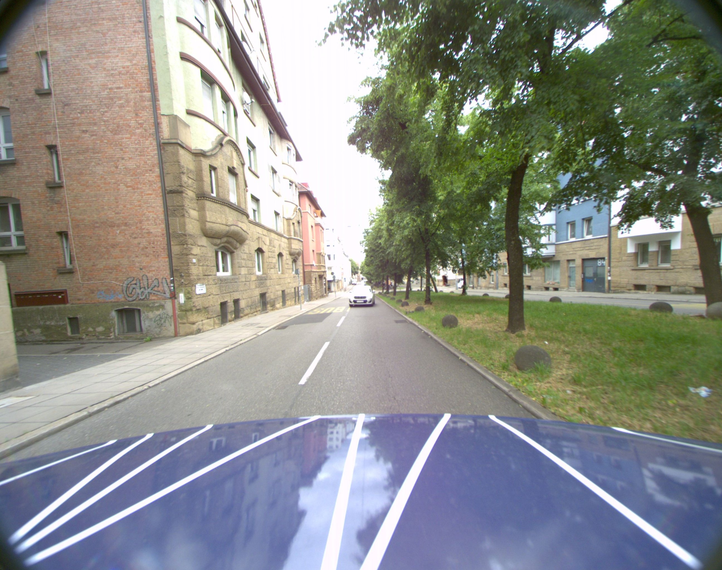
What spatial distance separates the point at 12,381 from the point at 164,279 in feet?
17.4

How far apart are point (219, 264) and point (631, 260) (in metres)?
25.8

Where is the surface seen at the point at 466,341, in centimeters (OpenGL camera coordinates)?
(260, -134, -630)

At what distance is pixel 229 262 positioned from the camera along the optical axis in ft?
41.7

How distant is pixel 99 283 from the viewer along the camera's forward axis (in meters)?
9.34

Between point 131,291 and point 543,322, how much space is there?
1387 cm

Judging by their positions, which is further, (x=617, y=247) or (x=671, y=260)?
(x=617, y=247)

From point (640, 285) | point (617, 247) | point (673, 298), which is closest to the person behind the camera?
point (673, 298)

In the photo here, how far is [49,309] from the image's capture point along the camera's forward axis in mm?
9435

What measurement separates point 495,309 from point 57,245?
54.7 ft

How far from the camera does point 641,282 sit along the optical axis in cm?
1693

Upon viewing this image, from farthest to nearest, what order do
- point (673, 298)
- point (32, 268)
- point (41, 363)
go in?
point (673, 298) → point (32, 268) → point (41, 363)

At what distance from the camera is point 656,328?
229 inches

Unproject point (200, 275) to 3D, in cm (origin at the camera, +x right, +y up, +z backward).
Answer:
(-636, 47, -997)

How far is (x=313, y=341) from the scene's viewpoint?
8.00m

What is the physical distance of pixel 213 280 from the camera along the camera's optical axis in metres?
10.8

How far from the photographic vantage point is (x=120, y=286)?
9396 millimetres

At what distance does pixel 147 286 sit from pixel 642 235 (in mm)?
26391

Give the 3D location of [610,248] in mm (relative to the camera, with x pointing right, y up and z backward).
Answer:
(18484, 2891, -18855)

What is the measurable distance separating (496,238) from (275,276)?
14424mm

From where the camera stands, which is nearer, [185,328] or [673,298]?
[185,328]

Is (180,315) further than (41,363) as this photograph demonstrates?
Yes

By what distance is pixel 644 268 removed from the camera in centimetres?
1659
